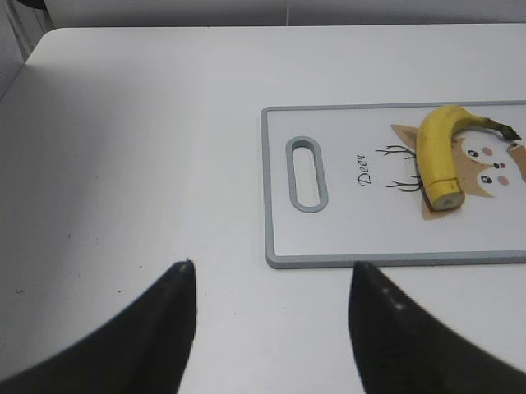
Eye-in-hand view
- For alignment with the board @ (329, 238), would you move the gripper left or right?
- Right
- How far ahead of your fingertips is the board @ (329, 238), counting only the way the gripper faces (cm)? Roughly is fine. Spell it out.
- Twenty-six centimetres
